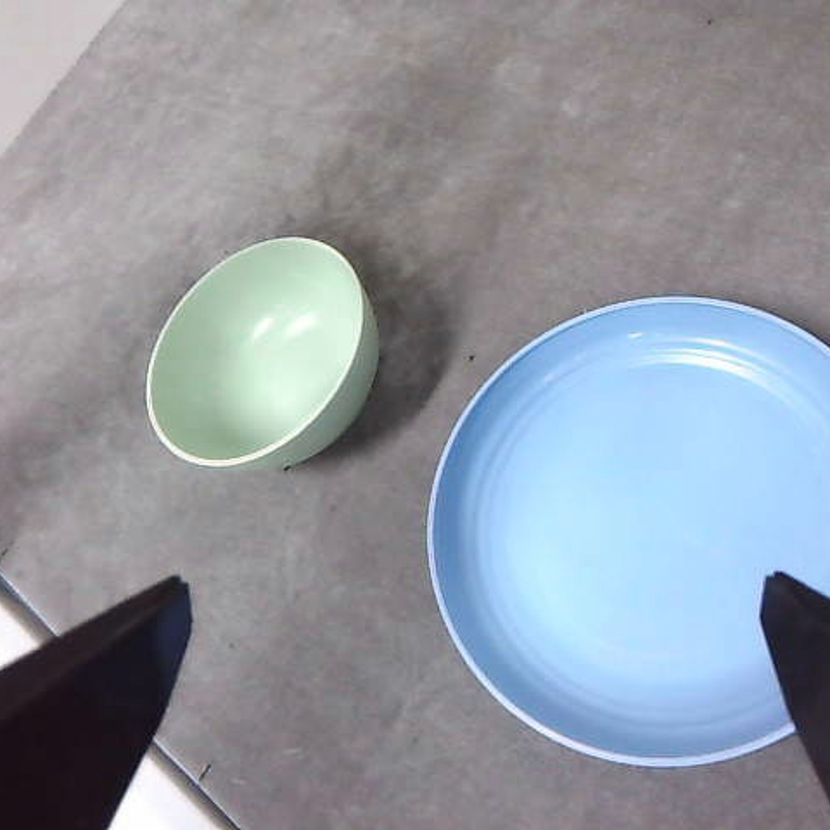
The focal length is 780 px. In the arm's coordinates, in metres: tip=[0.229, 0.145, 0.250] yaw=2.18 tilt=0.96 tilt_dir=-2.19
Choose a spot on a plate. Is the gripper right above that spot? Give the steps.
Plate: at (670, 528)
Spot straight below the gripper: (709, 748)
Error right in the picture ~ -0.007 m
Error up in the picture ~ 0.089 m
Picture right, in the arm's axes = (cos(yaw), sin(yaw)) = (cos(2.18), sin(2.18)) = (-0.572, 0.820)
Picture up, in the arm's axes = (-sin(yaw), cos(yaw)) = (-0.820, -0.572)
Move = error right * picture right + error up * picture up = -0.007 * (-0.572, 0.820) + 0.089 * (-0.820, -0.572) = (-0.069, -0.057) m
Target = tip + move = (0.229, 0.145) + (-0.069, -0.057) = (0.160, 0.088) m
Length of the move = sqrt((-0.069)**2 + (-0.057)**2) = 0.089 m
Lined up (within 0.02 m)? 0.089 >= 0.02, so no
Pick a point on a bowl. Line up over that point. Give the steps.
Bowl: at (263, 351)
Spot straight below the gripper: (709, 748)
Error right in the picture ~ -0.230 m
Error up in the picture ~ 0.225 m
Picture right, in the arm's axes = (cos(yaw), sin(yaw)) = (cos(2.18), sin(2.18)) = (-0.572, 0.820)
Picture up, in the arm's axes = (-sin(yaw), cos(yaw)) = (-0.820, -0.572)
Move = error right * picture right + error up * picture up = -0.230 * (-0.572, 0.820) + 0.225 * (-0.820, -0.572) = (-0.053, -0.317) m
Target = tip + move = (0.229, 0.145) + (-0.053, -0.317) = (0.176, -0.172) m
Length of the move = sqrt((-0.053)**2 + (-0.317)**2) = 0.321 m
Lined up to begin with (within 0.02 m)? 0.321 >= 0.02, so no
